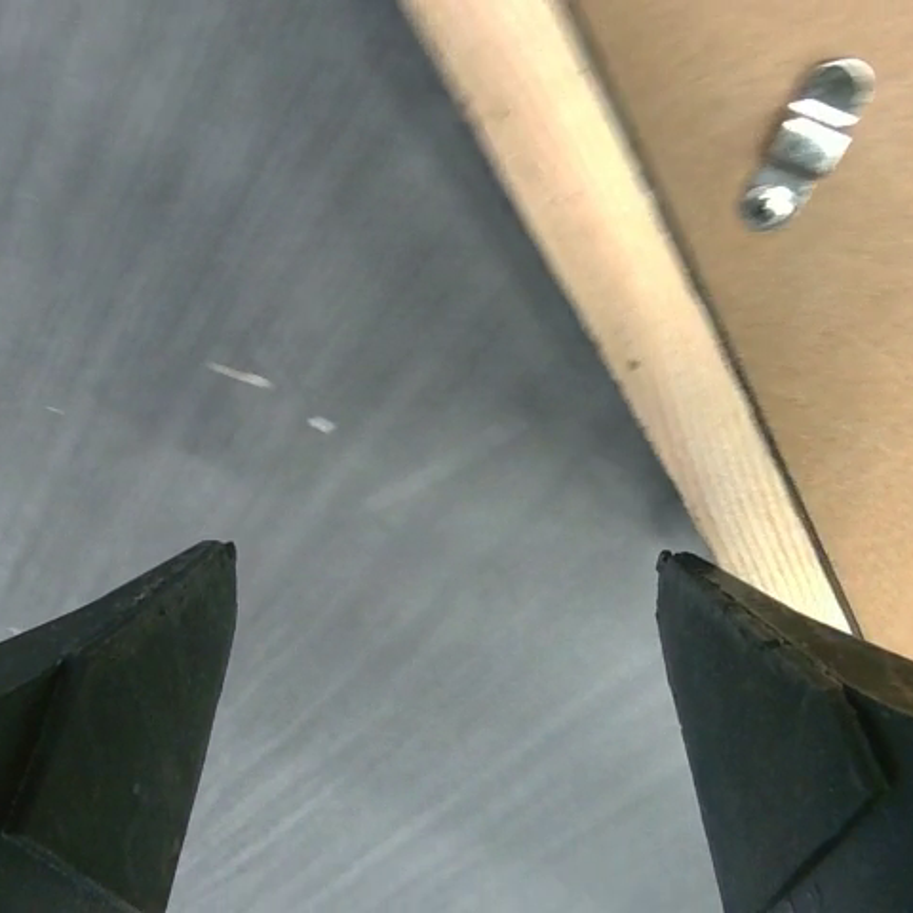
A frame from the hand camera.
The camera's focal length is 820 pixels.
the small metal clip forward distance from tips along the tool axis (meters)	0.027
